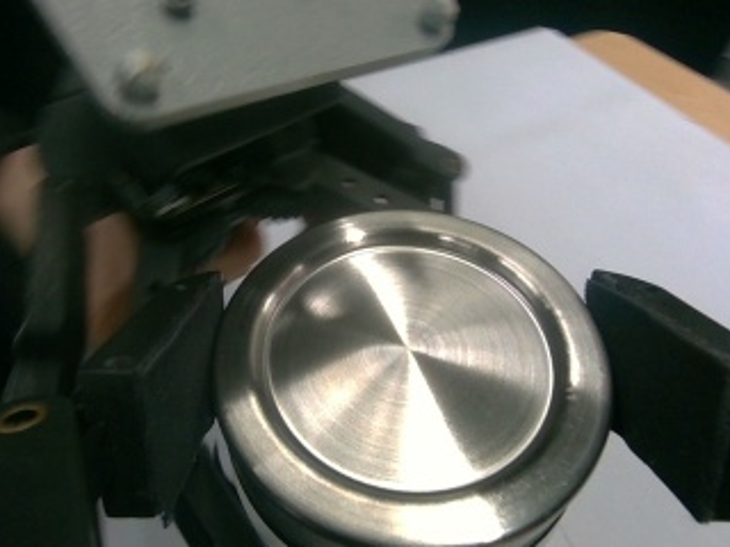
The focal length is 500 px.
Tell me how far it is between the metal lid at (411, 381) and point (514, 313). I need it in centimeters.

approximately 2.3 centimeters

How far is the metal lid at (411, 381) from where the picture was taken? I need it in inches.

approximately 3.0 inches

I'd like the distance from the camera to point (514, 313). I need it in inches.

approximately 3.4 inches

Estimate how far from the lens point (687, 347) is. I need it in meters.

approximately 0.072 meters

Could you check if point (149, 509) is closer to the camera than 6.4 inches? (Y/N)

Y

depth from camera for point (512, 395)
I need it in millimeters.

approximately 77 millimeters

